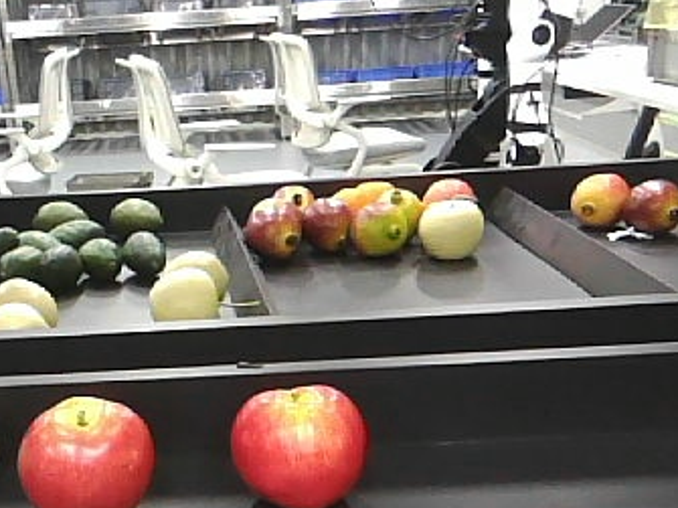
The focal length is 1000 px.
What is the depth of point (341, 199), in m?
1.383
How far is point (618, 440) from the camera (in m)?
0.805
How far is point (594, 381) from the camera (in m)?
0.802
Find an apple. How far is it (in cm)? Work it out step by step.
Location: (86, 462)
Edges: (17, 462), (154, 462)
Span in the image = 154 - 17 = 137 px
Physical span ≈ 9.7 cm
Depth = focal length × physical span / span in the image = 1000 × 9.7 / 137 = 70.8 cm
